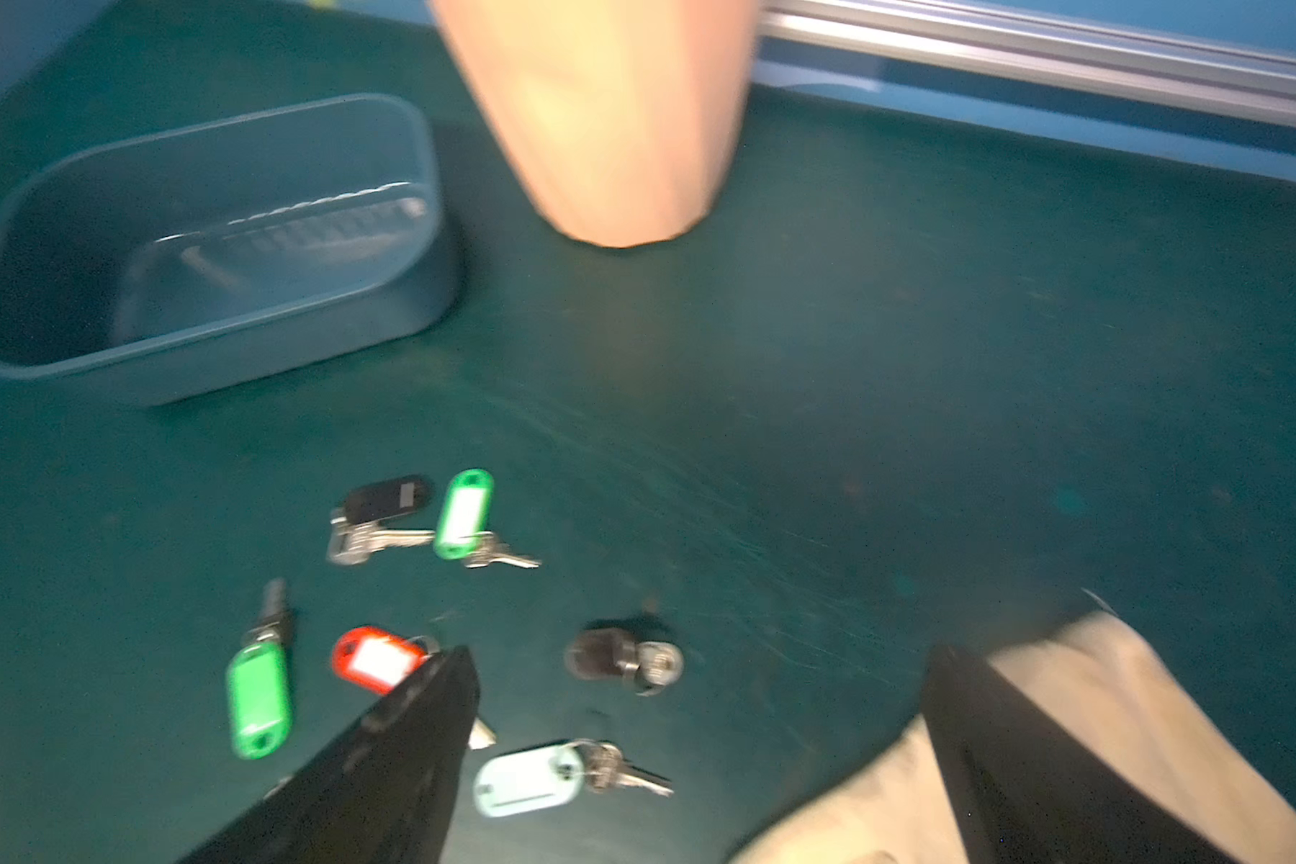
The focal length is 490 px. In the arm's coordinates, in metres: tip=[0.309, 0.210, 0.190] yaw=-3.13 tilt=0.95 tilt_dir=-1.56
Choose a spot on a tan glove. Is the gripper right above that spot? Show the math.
Tan glove: at (1083, 711)
Where the gripper would land: (693, 695)
Offset right in the picture ~ 0.196 m
Offset up in the picture ~ -0.005 m
Picture right, in the arm's axes = (cos(yaw), sin(yaw)) = (cos(-3.13), sin(-3.13)) = (-1.000, -0.012)
Picture up, in the arm's axes = (-sin(yaw), cos(yaw)) = (0.012, -1.000)
Move = offset right * picture right + offset up * picture up = 0.196 * (-1.000, -0.012) + (-0.005) * (0.012, -1.000) = (-0.196, 0.003) m
New position = tip + move = (0.309, 0.210) + (-0.196, 0.003) = (0.113, 0.213) m
Distance to move = sqrt((-0.196)**2 + 0.003**2) = 0.196 m
Lined up (within 0.02 m)? 0.196 >= 0.02, so no
